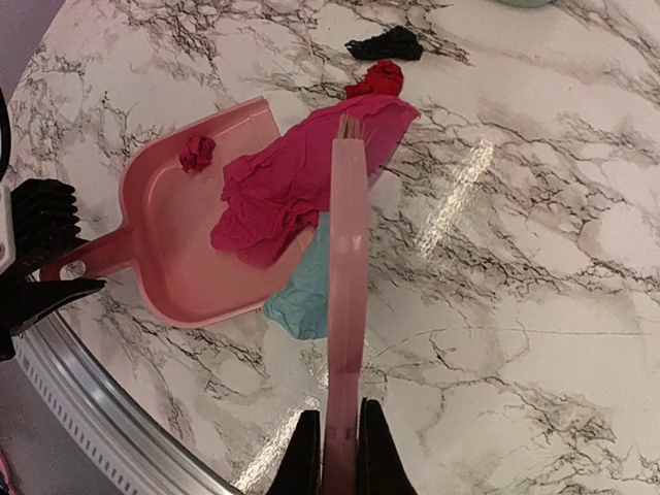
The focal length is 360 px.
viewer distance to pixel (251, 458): 24.6 centimetres
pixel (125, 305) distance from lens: 27.8 centimetres
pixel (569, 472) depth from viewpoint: 18.7 centimetres
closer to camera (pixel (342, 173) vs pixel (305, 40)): pixel (342, 173)
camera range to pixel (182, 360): 26.2 centimetres
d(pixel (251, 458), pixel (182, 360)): 9.7 centimetres
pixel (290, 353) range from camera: 24.1 centimetres
